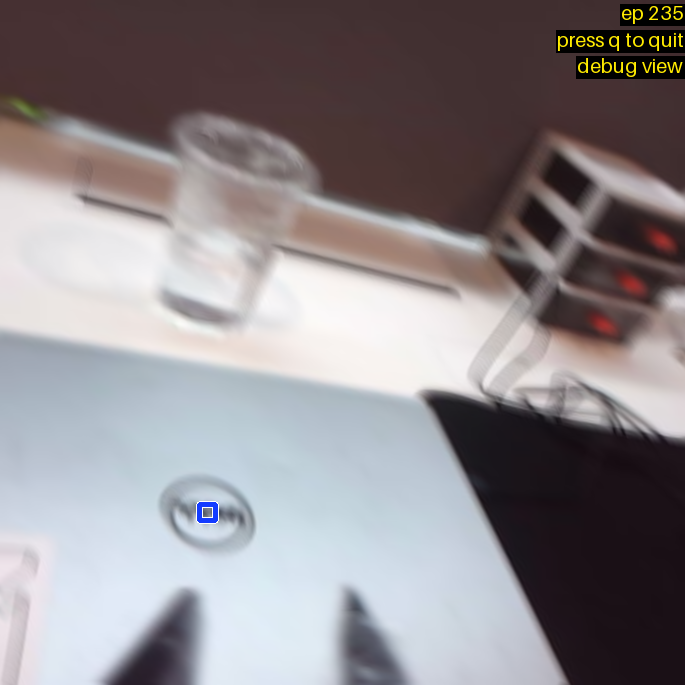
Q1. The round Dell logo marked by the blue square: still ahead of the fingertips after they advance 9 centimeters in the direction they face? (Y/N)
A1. Y.

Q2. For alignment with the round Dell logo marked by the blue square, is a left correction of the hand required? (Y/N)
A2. Y.

